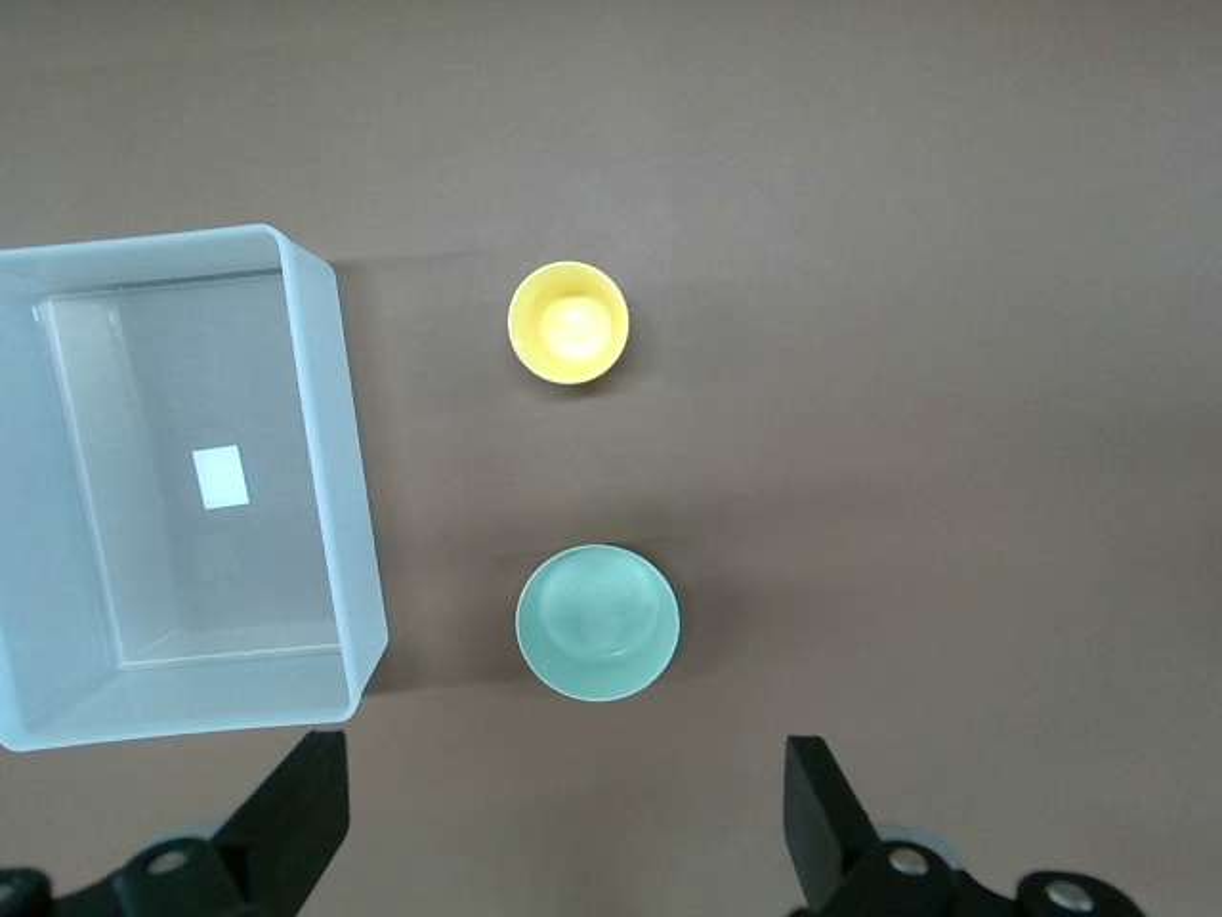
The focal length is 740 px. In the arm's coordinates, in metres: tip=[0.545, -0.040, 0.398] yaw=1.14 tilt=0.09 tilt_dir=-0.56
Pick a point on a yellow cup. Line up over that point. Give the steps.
Yellow cup: at (568, 323)
Where the gripper would land: (609, 454)
Error right in the image ≈ -0.029 m
Error up in the image ≈ 0.098 m
Image right, in the arm's axes = (cos(yaw), sin(yaw)) = (cos(1.14), sin(1.14)) = (0.418, 0.909)
Image up, in the arm's axes = (-sin(yaw), cos(yaw)) = (-0.909, 0.418)
Move = error right × image right + error up × image up = -0.029 × (0.418, 0.909) + 0.098 × (-0.909, 0.418) = (-0.101, 0.015) m
Goal = tip + move = (0.545, -0.040) + (-0.101, 0.015) = (0.444, -0.025) m
Distance to move = √((-0.101)² + 0.015²) = 0.102 m
Already lined up (within 0.02 m)? 0.102 ≥ 0.02, so no
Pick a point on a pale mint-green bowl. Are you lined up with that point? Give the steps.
Pale mint-green bowl: at (598, 623)
Where the gripper would land: (609, 454)
Error right in the image ≈ -0.012 m
Error up in the image ≈ -0.134 m
Image right, in the arm's axes = (cos(yaw), sin(yaw)) = (cos(1.14), sin(1.14)) = (0.418, 0.909)
Image up, in the arm's axes = (-sin(yaw), cos(yaw)) = (-0.909, 0.418)
Move = error right × image right + error up × image up = -0.012 × (0.418, 0.909) + (-0.134) × (-0.909, 0.418) = (0.117, -0.067) m
Goal = tip + move = (0.545, -0.040) + (0.117, -0.067) = (0.662, -0.107) m
Distance to move = √(0.117² + (-0.067)²) = 0.135 m
Lined up (within 0.02 m)? 0.135 ≥ 0.02, so no
